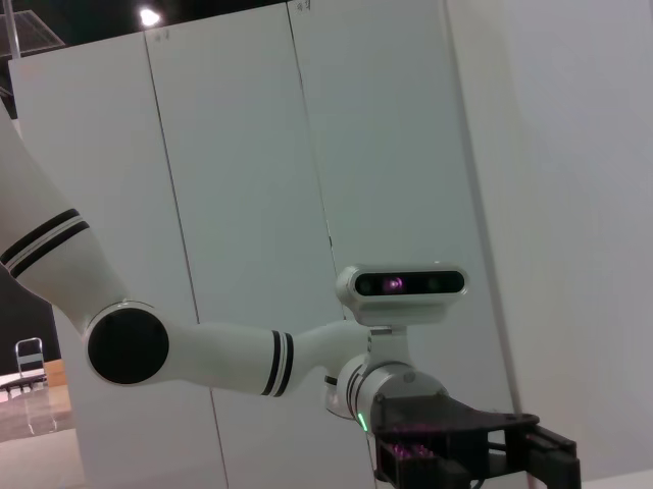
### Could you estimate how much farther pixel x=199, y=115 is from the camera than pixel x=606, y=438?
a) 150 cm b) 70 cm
b) 70 cm

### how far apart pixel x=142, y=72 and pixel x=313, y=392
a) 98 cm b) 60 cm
a) 98 cm

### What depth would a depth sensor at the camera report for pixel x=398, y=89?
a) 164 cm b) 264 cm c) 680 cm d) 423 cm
a) 164 cm

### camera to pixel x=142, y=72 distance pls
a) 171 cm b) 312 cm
a) 171 cm

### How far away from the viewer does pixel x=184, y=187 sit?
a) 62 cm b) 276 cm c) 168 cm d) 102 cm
c) 168 cm

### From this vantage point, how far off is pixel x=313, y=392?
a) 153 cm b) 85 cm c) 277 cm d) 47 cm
a) 153 cm

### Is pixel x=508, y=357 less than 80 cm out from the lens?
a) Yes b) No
b) No

